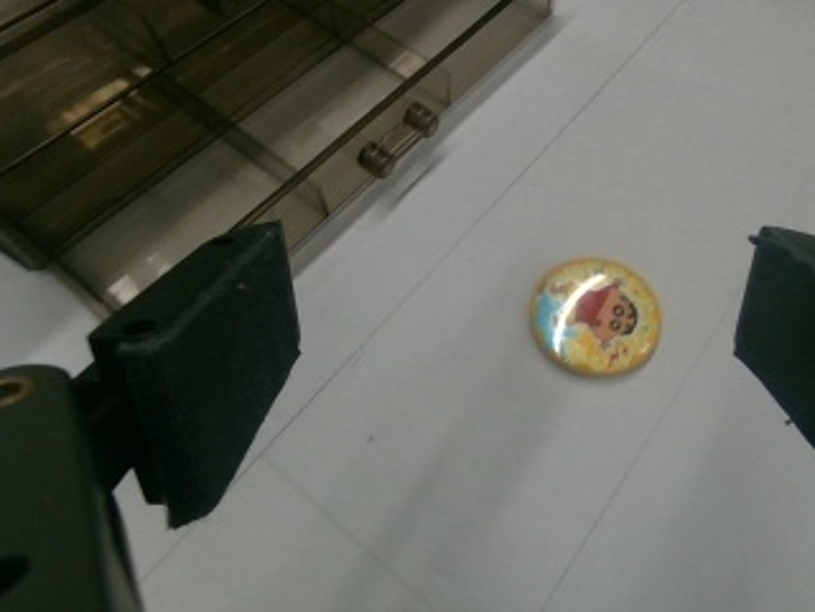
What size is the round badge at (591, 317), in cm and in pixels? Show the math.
Real size: about 4.3 cm
Edges: (533, 317), (660, 317)
Size in the image = 660 - 533 = 127 px
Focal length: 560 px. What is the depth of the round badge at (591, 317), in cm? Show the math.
Depth = focal length * real size / size in the image = 560 * 4.3 / 127 = 19.0 cm
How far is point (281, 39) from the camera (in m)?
0.223
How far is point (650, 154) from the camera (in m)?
0.225
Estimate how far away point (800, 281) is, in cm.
8.2
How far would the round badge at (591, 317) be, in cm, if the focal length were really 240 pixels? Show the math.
Depth = focal length * real size / size in the image = 240 * 4.3 / 127 = 8.1 cm
